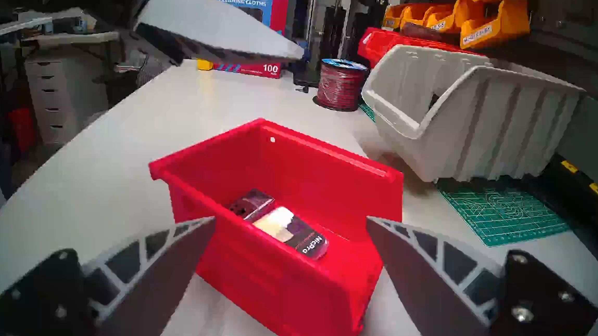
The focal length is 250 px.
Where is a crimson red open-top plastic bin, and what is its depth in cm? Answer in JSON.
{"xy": [313, 303], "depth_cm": 10.9}
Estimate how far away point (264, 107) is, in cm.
47.1
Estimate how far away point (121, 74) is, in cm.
162.4
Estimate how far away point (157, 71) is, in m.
1.614
